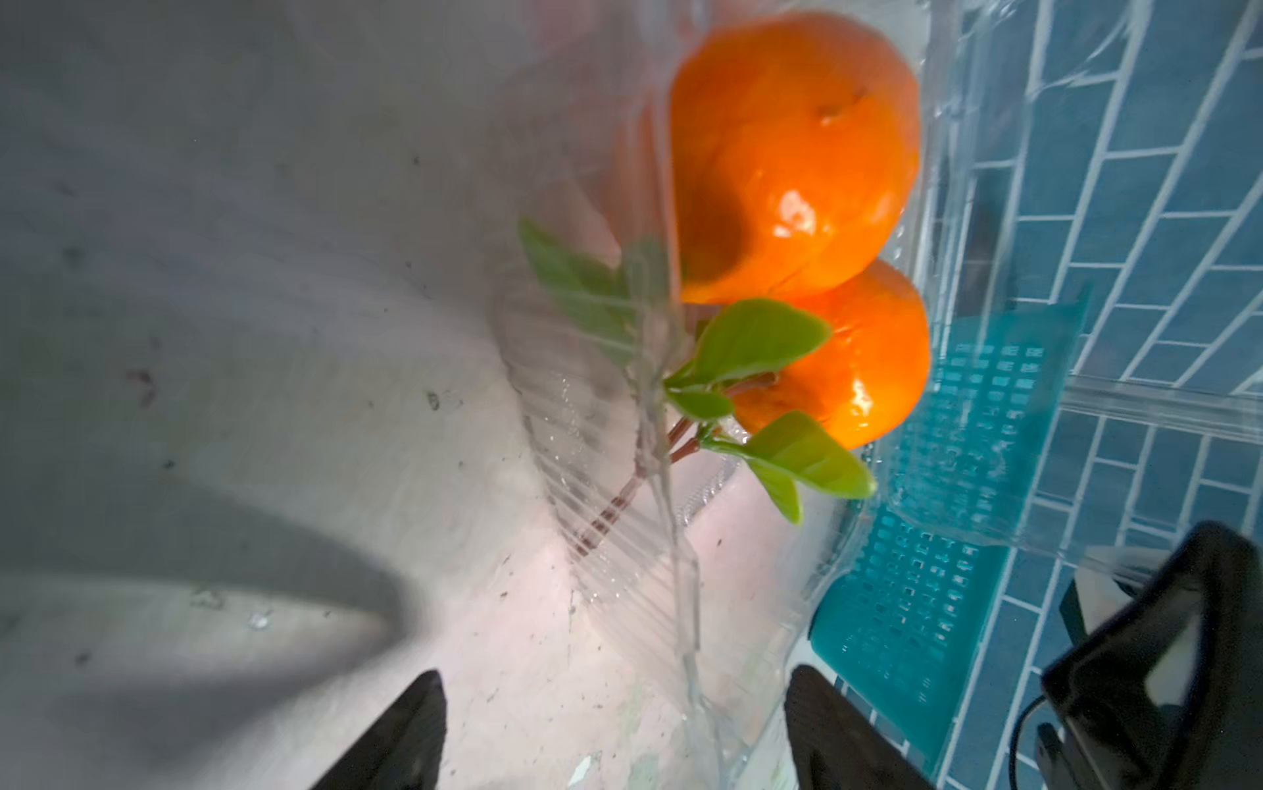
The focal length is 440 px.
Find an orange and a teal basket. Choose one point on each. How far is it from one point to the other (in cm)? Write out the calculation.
Orange: pixel (796, 124), depth ≈ 7.4 cm
Teal basket: pixel (901, 615), depth ≈ 34.2 cm
Difference in the image plane ≈ 26.7 cm
Depth difference = 34.2 - 7.4 = 26.8 cm
Distance = sqrt(difference in the image plane^2 + depth difference^2) = sqrt(26.7^2 + 26.8^2) = 37.8 cm
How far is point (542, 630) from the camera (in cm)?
13.4
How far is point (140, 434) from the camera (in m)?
0.063
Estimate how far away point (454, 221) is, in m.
0.087
